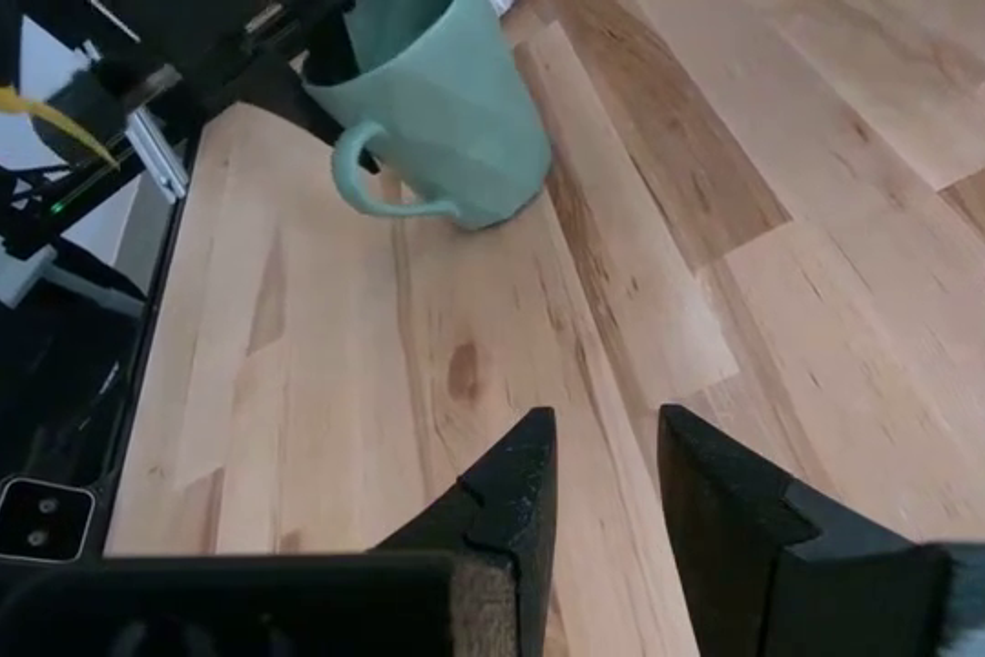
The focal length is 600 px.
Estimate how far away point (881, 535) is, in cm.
6.4
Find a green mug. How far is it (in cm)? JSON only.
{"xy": [462, 117], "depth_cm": 26.0}
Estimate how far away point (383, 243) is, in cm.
35.0
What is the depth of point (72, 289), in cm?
103.0
